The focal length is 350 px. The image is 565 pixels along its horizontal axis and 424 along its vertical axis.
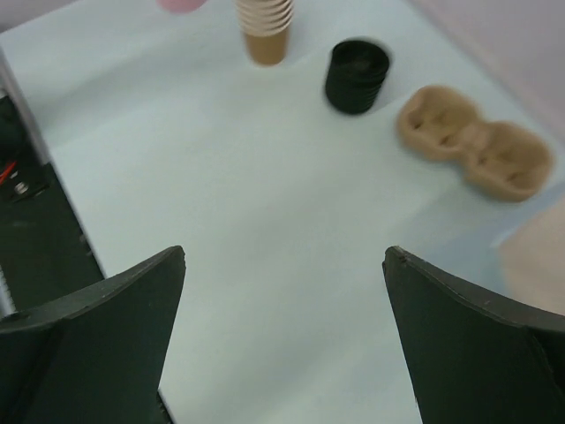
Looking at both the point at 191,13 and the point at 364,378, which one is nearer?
the point at 364,378

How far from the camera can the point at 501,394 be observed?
7.0 centimetres

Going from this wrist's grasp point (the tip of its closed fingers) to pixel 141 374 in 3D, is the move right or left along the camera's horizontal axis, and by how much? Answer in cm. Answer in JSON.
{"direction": "left", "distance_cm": 4.4}

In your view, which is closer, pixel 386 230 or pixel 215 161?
pixel 386 230

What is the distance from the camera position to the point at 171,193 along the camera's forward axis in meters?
0.523

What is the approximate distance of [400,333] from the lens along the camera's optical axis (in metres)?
0.132

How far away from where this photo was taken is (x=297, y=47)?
0.616m

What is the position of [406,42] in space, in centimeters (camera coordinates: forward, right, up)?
(61.7, 21.6, 30.9)

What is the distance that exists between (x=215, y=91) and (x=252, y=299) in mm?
353

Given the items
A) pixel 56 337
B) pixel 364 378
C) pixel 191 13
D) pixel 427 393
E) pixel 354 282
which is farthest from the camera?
pixel 191 13

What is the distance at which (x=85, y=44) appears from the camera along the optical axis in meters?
0.628

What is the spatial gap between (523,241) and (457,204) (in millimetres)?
101

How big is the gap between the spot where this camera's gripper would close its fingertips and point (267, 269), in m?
0.338

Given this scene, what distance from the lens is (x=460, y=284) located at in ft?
0.323

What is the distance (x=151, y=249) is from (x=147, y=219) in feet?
0.155

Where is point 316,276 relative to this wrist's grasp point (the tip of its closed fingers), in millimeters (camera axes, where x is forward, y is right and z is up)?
(326, 42, -69)

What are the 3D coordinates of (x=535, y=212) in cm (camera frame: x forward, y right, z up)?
(50.2, 36.6, 0.3)

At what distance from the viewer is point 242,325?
456 mm

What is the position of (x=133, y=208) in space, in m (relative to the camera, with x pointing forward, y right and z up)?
(0.516, -0.229, 0.010)

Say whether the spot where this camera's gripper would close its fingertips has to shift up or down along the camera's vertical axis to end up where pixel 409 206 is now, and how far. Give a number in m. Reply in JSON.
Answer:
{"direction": "up", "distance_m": 0.029}

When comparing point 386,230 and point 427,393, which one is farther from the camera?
point 386,230

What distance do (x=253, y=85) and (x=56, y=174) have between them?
1.142 feet

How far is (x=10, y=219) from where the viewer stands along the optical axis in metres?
0.510

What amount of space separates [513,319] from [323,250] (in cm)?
41.7

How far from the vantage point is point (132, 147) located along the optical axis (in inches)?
21.70

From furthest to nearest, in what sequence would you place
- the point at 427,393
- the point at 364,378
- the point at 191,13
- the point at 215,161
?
the point at 191,13
the point at 215,161
the point at 364,378
the point at 427,393

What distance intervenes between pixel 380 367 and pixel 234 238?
25.8cm
